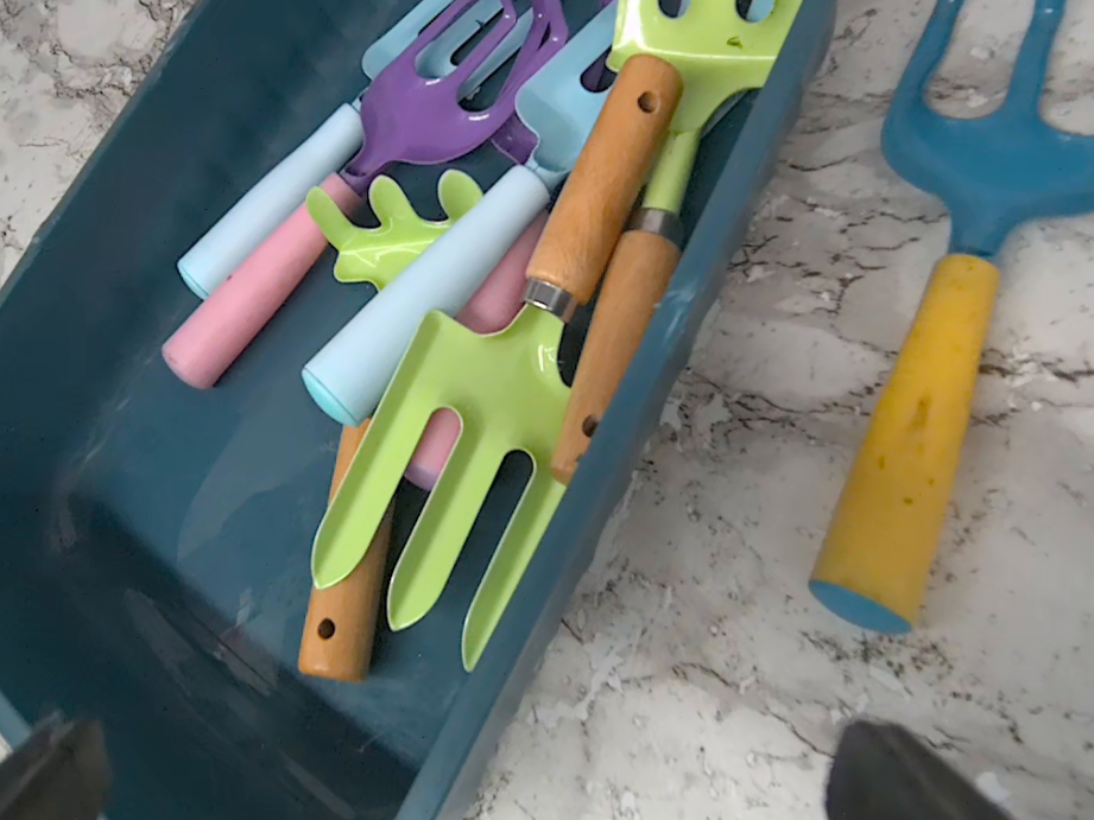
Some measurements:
**Question:** How long is the yellow handle @ (878, 551) from one end to the other, in millimeters?
**Answer:** Somewhere around 102 millimeters.

**Question:** In the actual world, the blue fork @ (1012, 170) is how far from the pink handle @ (228, 318), in millimeters?
**Answer:** Roughly 268 millimeters.

**Question:** Of the two, the blue fork @ (1012, 170) and the yellow handle @ (878, 551), which one is farther back?
**Answer:** The more distant is the blue fork.

**Question:** Taking depth into account, what's the distance between the yellow handle @ (878, 551) and the dark teal storage box @ (109, 506), in millimeters?
**Answer:** roughly 284 millimeters

